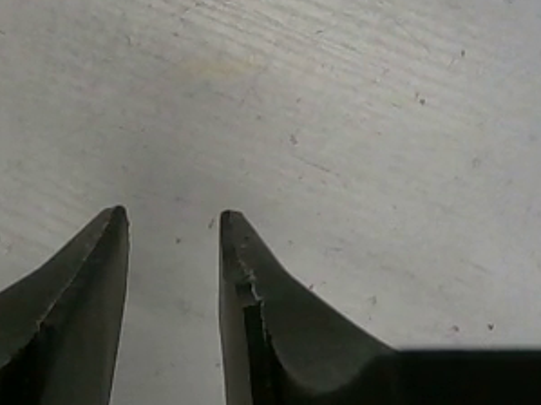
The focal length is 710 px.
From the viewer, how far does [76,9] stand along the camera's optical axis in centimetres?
18.8

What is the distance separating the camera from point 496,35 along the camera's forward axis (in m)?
0.203

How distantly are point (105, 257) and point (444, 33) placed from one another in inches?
4.96

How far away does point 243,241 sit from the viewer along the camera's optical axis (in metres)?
0.127

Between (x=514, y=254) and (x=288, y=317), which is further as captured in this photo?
(x=514, y=254)

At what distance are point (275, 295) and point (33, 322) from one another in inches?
1.31

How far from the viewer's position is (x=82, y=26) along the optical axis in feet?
0.622

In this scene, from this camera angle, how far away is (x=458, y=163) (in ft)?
0.687

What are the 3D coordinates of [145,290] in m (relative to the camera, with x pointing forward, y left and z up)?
(0.206, 0.037, -0.025)

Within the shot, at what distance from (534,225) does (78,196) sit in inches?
5.23

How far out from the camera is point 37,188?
19.7cm

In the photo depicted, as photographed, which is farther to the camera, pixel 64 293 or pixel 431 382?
pixel 64 293

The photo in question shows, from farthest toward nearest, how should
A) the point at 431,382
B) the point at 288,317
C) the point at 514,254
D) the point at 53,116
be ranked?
the point at 514,254
the point at 53,116
the point at 288,317
the point at 431,382

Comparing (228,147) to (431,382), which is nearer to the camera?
(431,382)

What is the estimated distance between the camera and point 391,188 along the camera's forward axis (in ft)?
0.685

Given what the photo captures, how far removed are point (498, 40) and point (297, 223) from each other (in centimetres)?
7.7

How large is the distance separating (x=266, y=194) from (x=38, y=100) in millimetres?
70

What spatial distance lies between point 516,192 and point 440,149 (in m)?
0.026

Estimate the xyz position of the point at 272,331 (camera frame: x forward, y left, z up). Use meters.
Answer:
(0.088, 0.000, -0.016)

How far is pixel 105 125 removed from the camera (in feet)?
0.642

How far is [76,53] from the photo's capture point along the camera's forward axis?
0.191 m

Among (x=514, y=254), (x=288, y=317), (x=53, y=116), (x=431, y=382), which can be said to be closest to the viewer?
(x=431, y=382)

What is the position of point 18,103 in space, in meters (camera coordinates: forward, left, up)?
(0.192, 0.071, 0.028)
